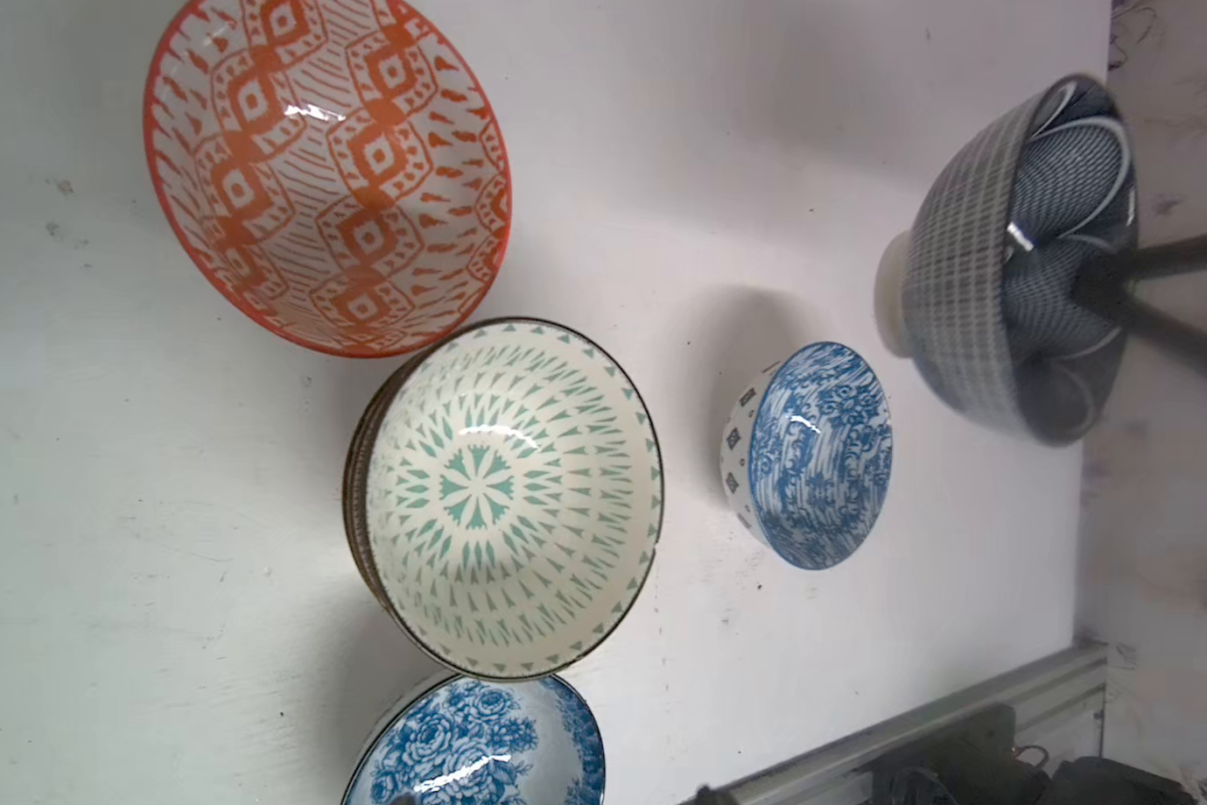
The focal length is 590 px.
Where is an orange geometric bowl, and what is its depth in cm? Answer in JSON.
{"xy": [323, 134], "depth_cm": 23.4}
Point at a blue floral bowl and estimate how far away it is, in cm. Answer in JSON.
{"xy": [492, 751], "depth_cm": 29.3}
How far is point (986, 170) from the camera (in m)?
0.192
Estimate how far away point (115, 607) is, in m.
0.224
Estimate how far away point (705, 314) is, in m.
0.351
